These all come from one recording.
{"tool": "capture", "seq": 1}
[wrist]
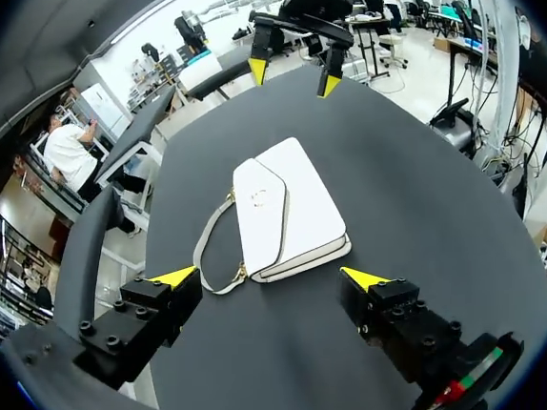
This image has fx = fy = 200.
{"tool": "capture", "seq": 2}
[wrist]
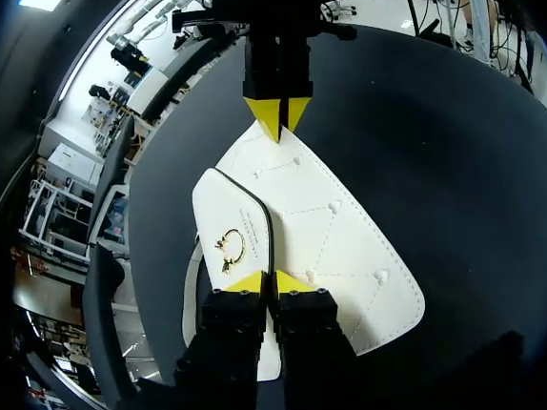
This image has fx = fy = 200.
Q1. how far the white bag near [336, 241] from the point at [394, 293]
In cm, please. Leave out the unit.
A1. 4.3

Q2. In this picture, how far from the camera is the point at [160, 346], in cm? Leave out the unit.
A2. 23.4

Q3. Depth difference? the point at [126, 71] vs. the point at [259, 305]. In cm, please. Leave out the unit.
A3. 273.2

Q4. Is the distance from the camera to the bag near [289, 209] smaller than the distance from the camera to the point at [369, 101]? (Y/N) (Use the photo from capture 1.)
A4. Y

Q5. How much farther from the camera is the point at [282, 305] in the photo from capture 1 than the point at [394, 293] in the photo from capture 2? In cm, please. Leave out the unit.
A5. 16.7

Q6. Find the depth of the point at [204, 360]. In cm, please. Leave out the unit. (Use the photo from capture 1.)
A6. 22.7

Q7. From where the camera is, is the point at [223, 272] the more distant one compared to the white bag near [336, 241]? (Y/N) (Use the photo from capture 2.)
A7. Y

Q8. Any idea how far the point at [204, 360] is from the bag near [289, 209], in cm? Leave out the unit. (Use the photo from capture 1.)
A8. 26.6

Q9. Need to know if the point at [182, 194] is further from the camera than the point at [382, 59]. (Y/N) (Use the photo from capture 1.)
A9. N

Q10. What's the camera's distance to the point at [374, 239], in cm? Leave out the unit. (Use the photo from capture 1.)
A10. 24.8

